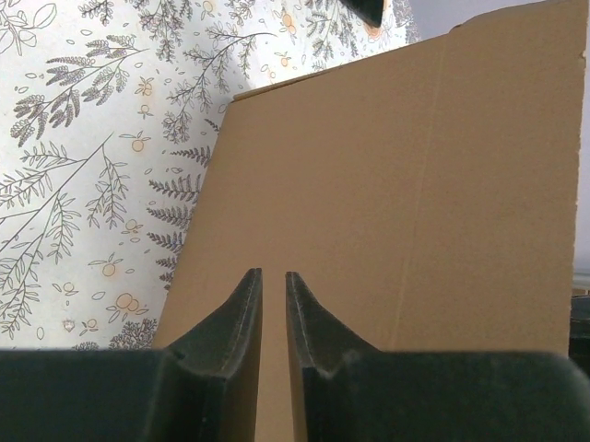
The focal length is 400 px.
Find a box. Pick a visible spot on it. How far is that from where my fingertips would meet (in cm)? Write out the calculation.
Where the fingertips would meet: at (275, 275), depth: about 14.9 cm
Box: at (392, 184), depth: about 20.4 cm
Forward = object depth - fingertip depth = 20.4 - 14.9 = 5.5 cm
Right of the fingertips: about 5.9 cm
Down from the fingertips: about -4.0 cm
Straight-line distance = sqrt(forward^2 + right^2 + down^2) = sqrt(5.5^2 + 5.9^2 + (-4.0)^2) = 9.0 cm
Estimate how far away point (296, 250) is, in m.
0.230
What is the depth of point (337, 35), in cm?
44.1
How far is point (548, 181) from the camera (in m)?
0.161
